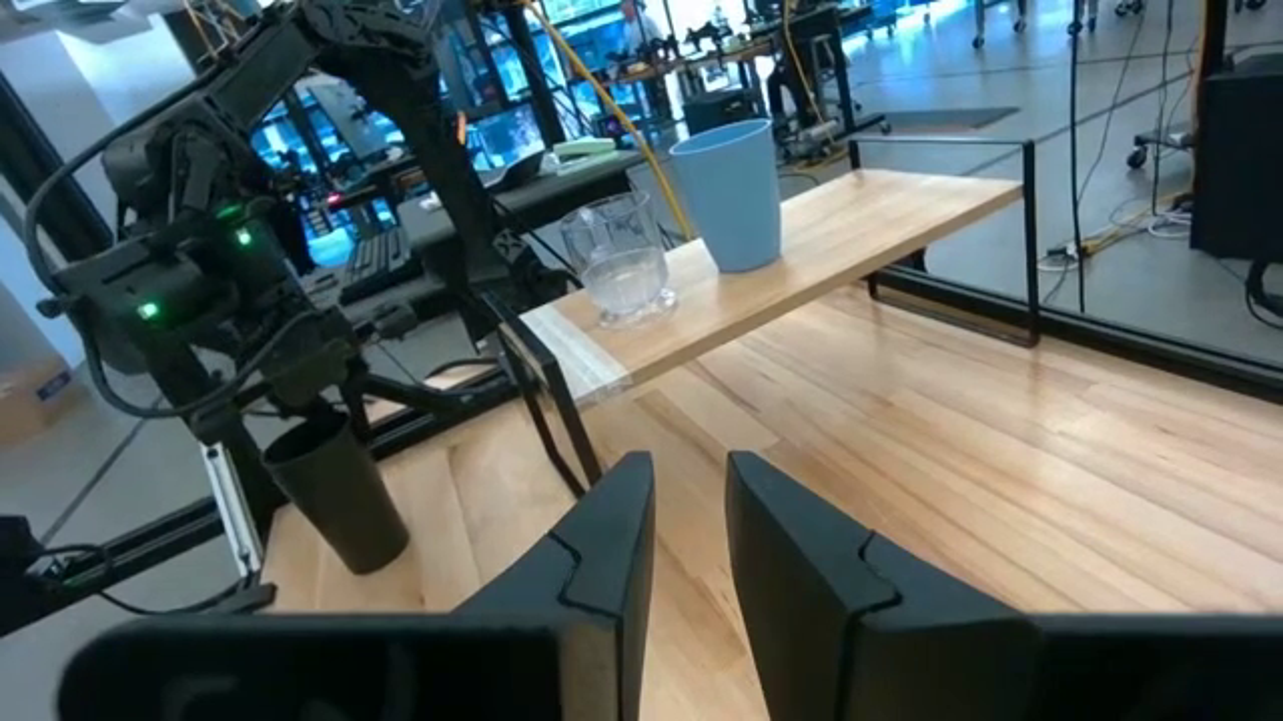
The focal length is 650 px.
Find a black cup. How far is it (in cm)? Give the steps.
Position in the image: (335, 491)
Opposite edges: (293, 429), (400, 551)
Span in pixels = sqrt((400 - 293)^2 + (551 - 429)^2) = 162 px
Actual span: about 14.3 cm
Distance = focal length * actual span / span in pixels = 650 * 14.3 / 162 = 57.4 cm
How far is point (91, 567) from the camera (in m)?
0.693
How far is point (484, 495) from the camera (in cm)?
62.7
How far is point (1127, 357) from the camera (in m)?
0.517
